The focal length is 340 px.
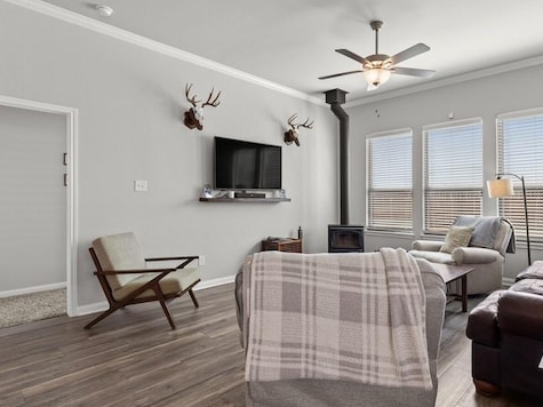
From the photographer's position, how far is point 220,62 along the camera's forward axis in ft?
15.7

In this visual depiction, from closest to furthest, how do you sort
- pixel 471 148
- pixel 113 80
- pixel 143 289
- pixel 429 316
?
pixel 429 316 < pixel 143 289 < pixel 113 80 < pixel 471 148

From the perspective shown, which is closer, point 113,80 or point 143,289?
point 143,289

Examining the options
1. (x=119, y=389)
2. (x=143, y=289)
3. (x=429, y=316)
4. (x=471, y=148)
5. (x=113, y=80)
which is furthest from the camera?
(x=471, y=148)

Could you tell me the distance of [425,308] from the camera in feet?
4.45

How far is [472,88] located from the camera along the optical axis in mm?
4929

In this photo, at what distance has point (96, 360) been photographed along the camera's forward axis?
2.69m

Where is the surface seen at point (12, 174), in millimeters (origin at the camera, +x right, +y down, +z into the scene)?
(-3300, -373, 4718)

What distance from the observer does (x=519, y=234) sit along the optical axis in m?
4.51

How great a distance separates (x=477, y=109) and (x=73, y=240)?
5493 millimetres

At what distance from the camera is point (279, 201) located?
560 cm

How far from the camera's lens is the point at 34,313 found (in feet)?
12.7

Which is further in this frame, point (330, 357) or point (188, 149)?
point (188, 149)

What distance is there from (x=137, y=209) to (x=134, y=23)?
2020 mm

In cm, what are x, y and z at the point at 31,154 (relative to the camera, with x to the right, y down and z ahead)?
(-317, -65, 488)

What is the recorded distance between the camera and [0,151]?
15.2 feet

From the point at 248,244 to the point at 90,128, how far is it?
256 centimetres

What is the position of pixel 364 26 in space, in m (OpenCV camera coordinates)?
(1.01, -1.92, 3.68)

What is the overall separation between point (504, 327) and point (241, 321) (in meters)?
1.48

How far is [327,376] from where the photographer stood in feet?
4.63

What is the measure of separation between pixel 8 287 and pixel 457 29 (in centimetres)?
626

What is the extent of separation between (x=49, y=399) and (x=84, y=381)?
8.7 inches

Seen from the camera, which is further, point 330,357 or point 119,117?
point 119,117
